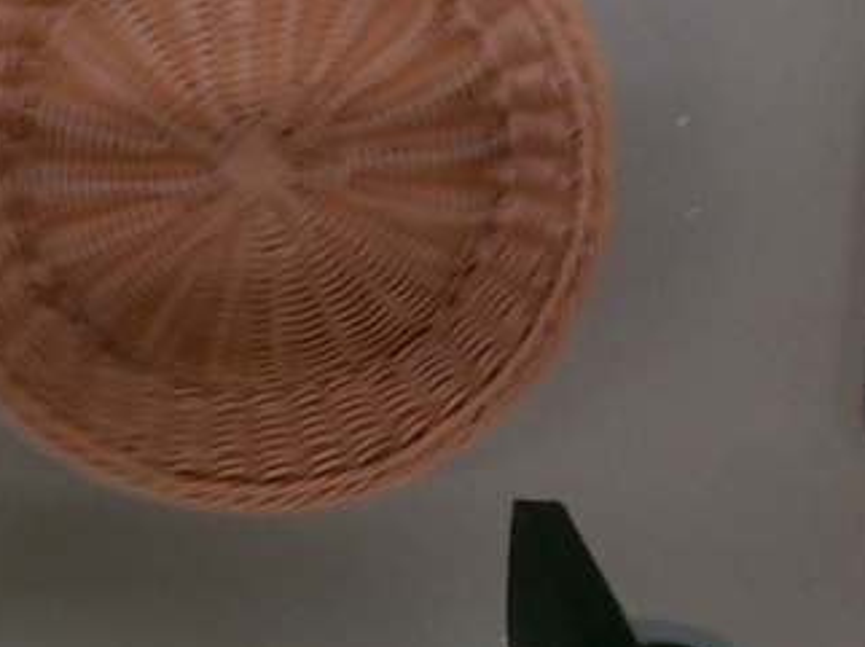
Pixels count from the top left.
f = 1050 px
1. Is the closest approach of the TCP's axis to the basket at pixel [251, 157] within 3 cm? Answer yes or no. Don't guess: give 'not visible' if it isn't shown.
Yes
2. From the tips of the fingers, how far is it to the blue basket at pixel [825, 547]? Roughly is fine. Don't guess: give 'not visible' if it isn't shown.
not visible
